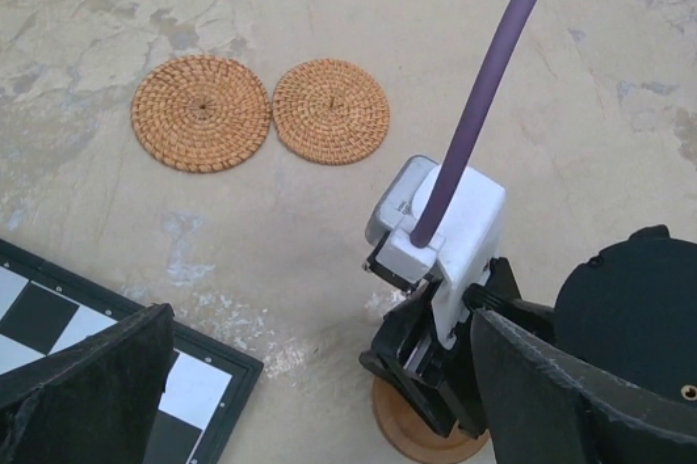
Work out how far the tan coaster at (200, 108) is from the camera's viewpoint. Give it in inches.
15.9 in.
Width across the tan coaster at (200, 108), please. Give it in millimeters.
106 mm.
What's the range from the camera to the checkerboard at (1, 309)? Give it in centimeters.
31.4 cm.
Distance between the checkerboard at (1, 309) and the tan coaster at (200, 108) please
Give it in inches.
7.8 in.
